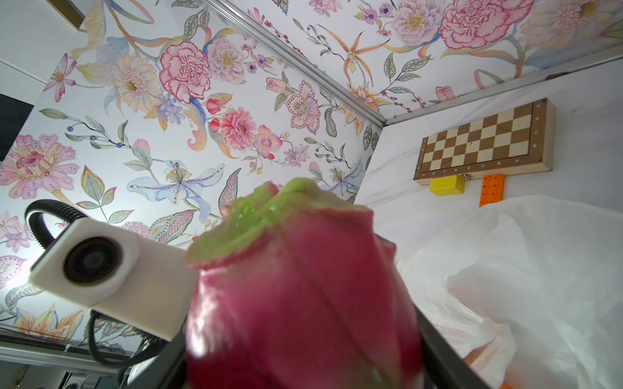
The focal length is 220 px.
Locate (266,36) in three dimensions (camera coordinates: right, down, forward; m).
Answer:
(-0.121, -0.457, 0.721)

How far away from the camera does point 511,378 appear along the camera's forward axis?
0.30 meters

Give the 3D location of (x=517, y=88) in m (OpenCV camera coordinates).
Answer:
(0.469, -0.195, 0.476)

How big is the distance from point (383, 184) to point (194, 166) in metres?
0.61

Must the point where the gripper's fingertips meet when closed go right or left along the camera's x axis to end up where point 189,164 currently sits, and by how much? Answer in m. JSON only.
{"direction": "left", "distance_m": 0.354}

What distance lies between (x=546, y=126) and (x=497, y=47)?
202 millimetres

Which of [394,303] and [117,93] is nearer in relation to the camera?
[394,303]

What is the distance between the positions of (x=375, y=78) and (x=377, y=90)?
54mm

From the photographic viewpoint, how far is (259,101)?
745 millimetres

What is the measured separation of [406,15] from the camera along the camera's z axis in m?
0.49

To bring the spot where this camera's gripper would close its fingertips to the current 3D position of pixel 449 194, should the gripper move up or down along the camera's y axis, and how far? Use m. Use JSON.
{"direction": "up", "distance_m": 0.028}

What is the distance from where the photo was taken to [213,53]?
27.15 inches

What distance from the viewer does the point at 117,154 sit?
0.61m

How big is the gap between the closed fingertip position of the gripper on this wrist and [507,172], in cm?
49.1

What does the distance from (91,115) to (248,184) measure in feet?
1.48

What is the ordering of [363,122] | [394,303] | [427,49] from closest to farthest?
[394,303] → [427,49] → [363,122]

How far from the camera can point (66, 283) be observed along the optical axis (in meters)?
0.11

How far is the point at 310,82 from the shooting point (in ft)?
2.64

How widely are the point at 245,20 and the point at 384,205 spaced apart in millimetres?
700

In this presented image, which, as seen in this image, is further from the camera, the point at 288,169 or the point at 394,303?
the point at 288,169

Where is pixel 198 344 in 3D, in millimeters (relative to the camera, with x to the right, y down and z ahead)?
(-31, 45, 65)

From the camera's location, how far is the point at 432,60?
1.818 feet

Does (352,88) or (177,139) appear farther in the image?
(352,88)

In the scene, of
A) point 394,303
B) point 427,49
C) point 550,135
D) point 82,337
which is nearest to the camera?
point 394,303

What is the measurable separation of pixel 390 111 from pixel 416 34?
325 mm

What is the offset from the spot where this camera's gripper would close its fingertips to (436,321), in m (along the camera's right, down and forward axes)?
(0.195, 0.136, 0.222)

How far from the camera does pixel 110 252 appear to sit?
0.12 m
